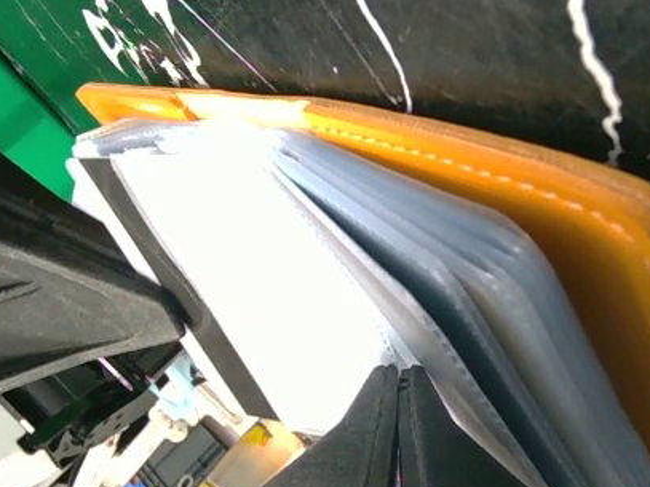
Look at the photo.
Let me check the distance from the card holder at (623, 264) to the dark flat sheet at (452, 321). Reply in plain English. The distance separating the card holder at (623, 264) and the dark flat sheet at (452, 321) is roughly 24 millimeters.
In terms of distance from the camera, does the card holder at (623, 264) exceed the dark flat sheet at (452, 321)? nope
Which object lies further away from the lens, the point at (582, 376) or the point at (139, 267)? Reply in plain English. Checking the point at (582, 376) against the point at (139, 267), the farther from the camera turns out to be the point at (139, 267).
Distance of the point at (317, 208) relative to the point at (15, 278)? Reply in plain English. The real-world distance between the point at (15, 278) and the point at (317, 208) is approximately 114 millimeters.
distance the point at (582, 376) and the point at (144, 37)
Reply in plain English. In the real scene, the point at (582, 376) and the point at (144, 37) are separated by 103 millimeters, point to point.
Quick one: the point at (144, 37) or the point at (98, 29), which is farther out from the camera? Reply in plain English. Comparing the point at (144, 37) and the point at (98, 29), the more distant object is the point at (98, 29).
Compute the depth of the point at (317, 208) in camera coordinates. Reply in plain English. Relative to the camera, the point at (317, 208) sits at a depth of 93 millimeters.
